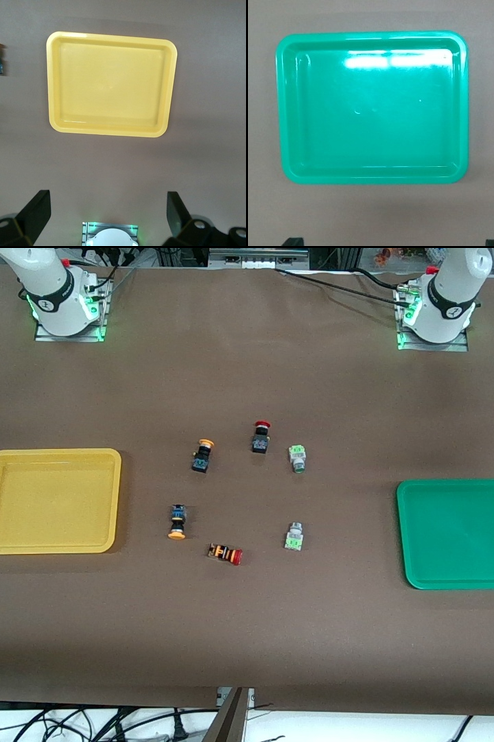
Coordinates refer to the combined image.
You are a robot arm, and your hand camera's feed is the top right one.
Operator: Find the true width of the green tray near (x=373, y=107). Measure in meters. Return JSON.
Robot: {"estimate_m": 0.334}
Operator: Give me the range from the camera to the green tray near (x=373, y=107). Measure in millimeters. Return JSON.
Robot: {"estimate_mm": 562}
